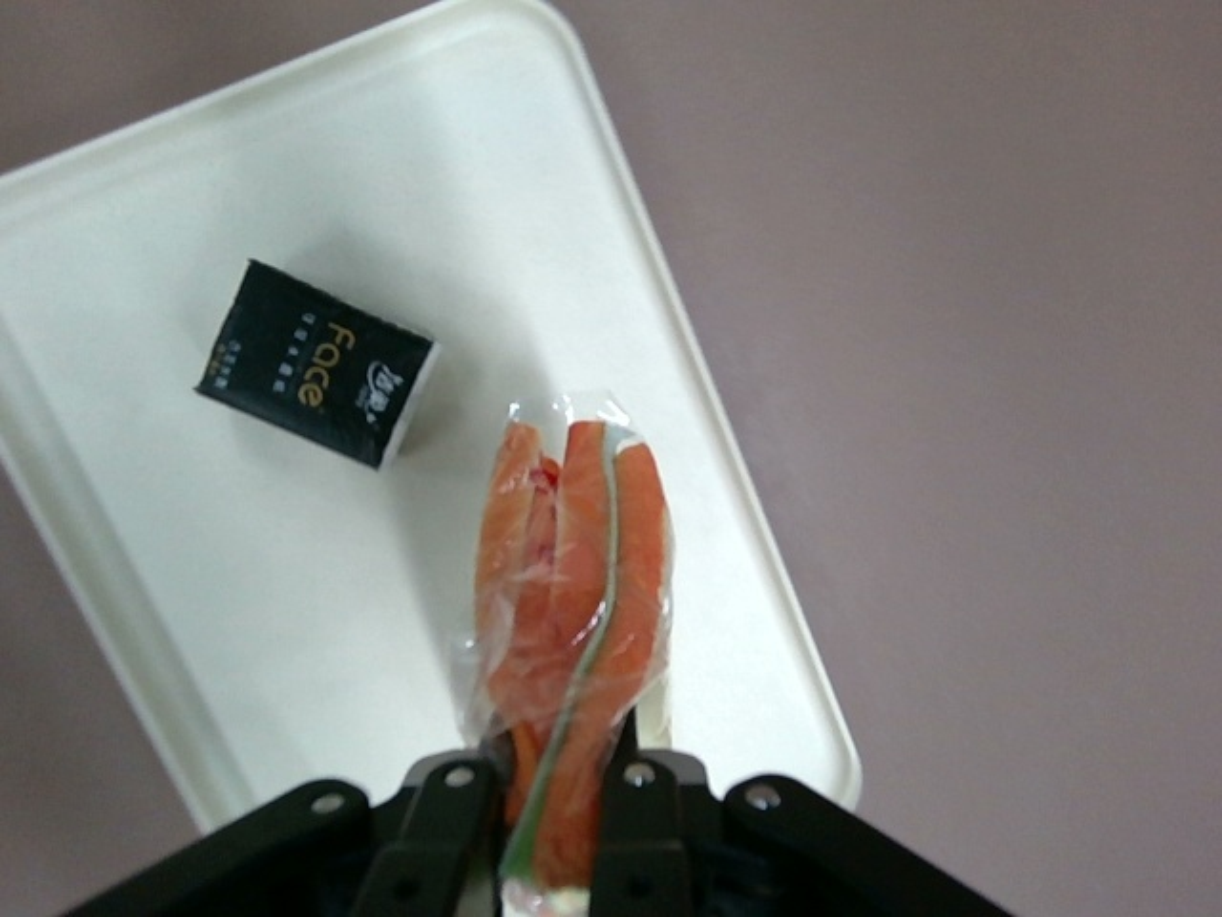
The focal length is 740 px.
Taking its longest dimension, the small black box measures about 7.3 cm.
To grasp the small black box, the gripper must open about 5.0 cm.
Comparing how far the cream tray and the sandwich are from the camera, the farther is the cream tray.
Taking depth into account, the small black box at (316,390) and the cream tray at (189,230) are 9.1 cm apart.
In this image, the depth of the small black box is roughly 26.8 cm.
